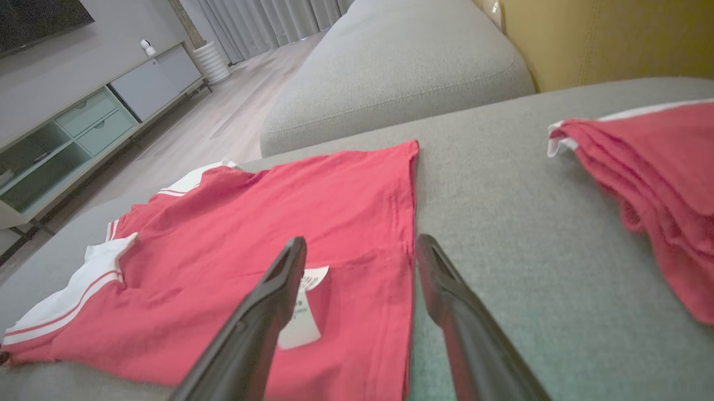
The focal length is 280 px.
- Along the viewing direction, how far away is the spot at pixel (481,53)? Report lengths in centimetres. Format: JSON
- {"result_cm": 47.6}
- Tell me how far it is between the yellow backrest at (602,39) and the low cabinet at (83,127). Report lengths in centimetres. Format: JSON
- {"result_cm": 254.0}
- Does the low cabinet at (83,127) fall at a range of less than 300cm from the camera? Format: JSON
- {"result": true}
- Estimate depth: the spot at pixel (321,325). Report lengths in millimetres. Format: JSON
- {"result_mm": 169}
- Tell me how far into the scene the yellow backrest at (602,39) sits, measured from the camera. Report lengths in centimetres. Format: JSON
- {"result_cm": 33.2}
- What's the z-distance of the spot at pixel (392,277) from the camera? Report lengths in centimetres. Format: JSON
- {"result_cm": 17.6}
